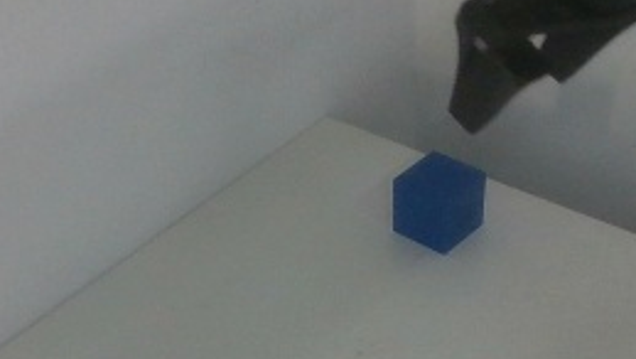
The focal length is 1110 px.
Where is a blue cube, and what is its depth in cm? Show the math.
Location: (438, 190)
Opposite edges: (394, 180), (480, 221)
Size in pixels = √((480 − 394)² + (221 − 180)²) = 95 px
Actual size ≈ 7.5 cm
Distance = focal length × actual size / size in pixels = 1110 × 7.5 / 95 = 87.6 cm
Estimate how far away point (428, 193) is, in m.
0.850
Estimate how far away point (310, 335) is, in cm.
82.2
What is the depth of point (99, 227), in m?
0.862
